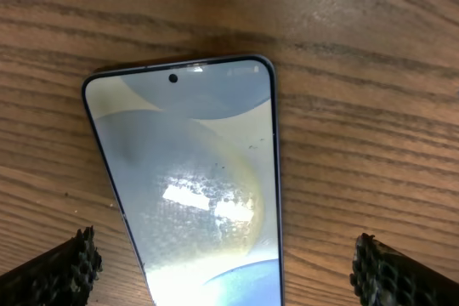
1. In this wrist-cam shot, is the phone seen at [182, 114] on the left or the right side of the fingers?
left
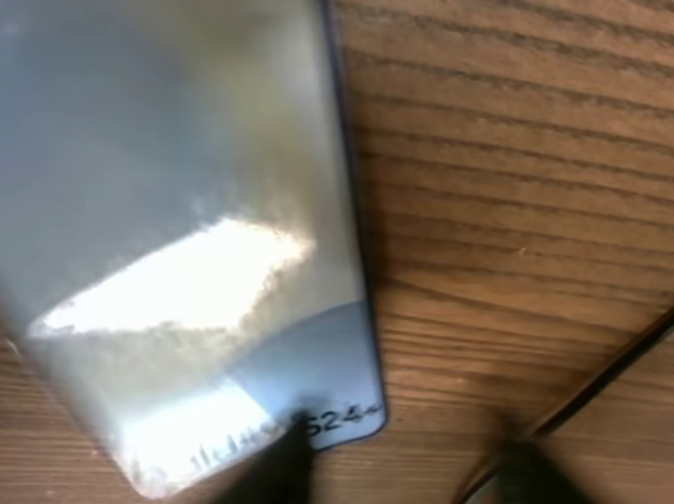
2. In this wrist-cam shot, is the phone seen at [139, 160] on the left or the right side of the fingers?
left
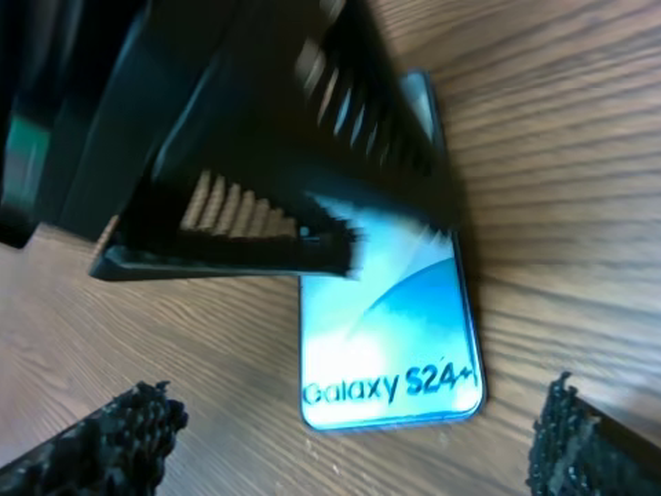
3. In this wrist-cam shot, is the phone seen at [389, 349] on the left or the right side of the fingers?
right
